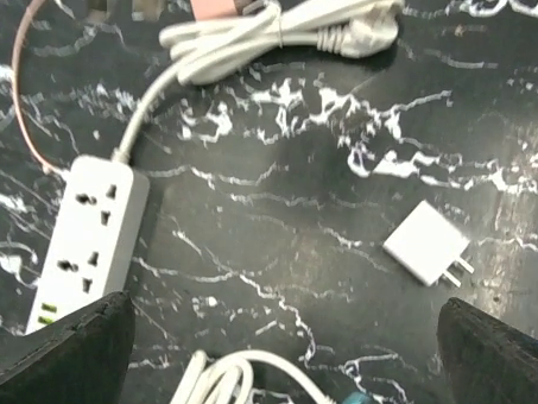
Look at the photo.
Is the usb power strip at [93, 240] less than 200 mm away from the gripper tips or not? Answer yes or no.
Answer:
No
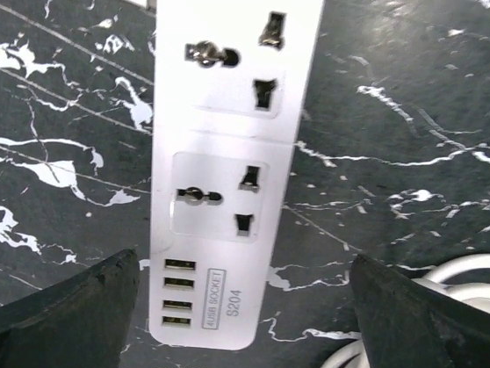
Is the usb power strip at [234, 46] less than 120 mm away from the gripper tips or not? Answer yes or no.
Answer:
Yes
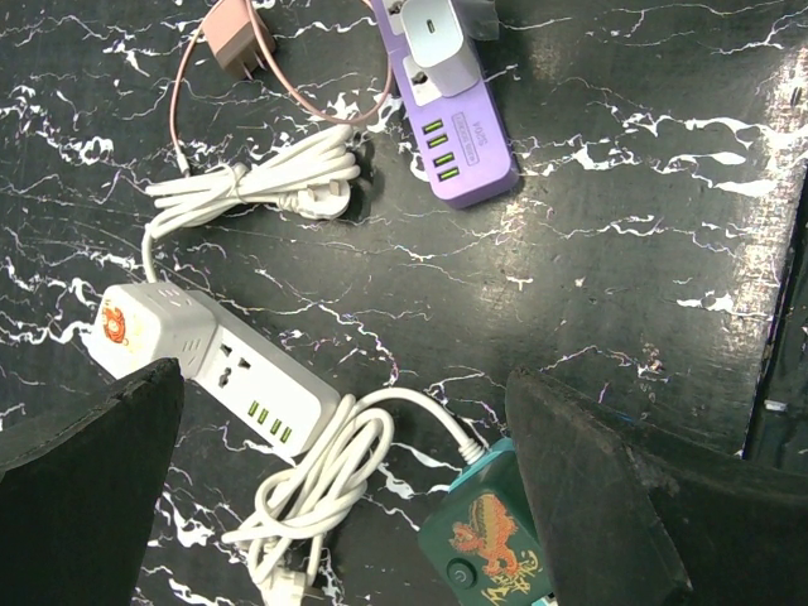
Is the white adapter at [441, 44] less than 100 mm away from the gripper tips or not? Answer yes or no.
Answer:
No
